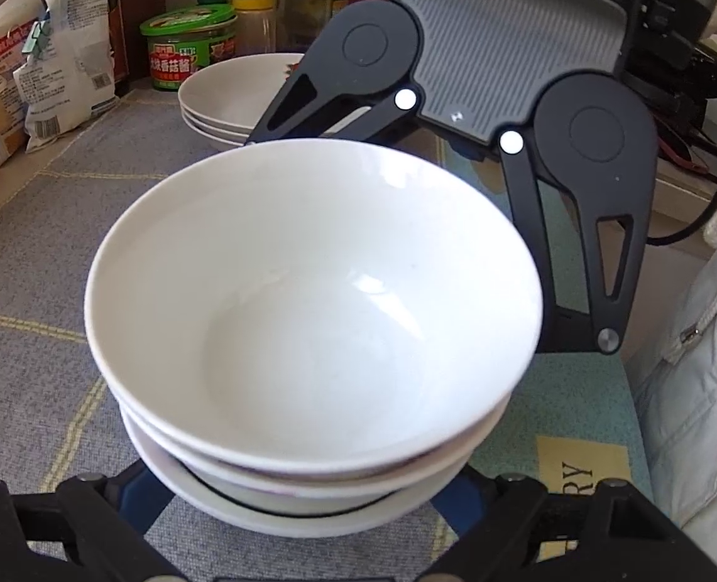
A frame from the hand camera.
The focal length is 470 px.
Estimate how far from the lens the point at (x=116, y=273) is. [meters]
0.101 metres
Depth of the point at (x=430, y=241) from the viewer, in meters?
0.137 metres
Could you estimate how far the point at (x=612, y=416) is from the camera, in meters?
0.203 metres
